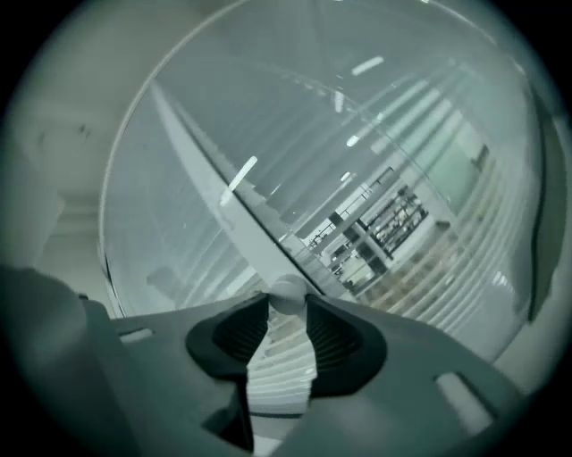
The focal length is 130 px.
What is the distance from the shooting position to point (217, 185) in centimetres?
12.7

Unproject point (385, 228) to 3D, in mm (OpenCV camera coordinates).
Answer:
(90, 2, 107)

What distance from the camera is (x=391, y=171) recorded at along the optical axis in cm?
10.4

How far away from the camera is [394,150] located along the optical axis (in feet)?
0.334

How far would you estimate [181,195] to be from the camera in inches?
7.03

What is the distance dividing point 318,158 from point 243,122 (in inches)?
4.11

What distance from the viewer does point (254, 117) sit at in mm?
132

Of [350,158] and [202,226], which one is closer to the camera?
[350,158]

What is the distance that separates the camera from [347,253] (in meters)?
0.116

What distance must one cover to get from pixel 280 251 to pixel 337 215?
6.1 centimetres

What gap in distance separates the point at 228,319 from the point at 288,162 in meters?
0.133

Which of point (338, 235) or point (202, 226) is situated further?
point (202, 226)

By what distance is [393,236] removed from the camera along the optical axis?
0.105m

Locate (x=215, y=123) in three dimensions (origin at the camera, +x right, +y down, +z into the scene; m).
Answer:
(-0.098, -0.142, 0.146)

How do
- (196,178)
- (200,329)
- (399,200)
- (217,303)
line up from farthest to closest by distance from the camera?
(196,178), (399,200), (217,303), (200,329)

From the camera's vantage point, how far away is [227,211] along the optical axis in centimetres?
12.4

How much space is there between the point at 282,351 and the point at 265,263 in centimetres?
11.7

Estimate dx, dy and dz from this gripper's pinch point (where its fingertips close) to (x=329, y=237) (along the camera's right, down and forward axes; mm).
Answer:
(46, -43, 14)

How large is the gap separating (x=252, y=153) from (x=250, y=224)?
0.080 metres

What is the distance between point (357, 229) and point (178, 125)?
305mm

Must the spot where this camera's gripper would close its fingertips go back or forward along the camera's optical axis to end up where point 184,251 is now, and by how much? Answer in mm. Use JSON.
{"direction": "forward", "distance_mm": 76}

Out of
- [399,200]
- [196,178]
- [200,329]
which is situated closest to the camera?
[200,329]

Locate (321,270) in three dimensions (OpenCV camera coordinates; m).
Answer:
(0.031, 0.040, 0.114)

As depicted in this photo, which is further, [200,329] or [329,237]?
[329,237]

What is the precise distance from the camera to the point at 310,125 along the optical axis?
0.387ft

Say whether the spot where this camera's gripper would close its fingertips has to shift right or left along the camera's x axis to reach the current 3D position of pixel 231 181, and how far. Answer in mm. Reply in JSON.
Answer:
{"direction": "left", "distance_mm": 53}

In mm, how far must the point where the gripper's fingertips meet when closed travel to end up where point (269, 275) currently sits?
14
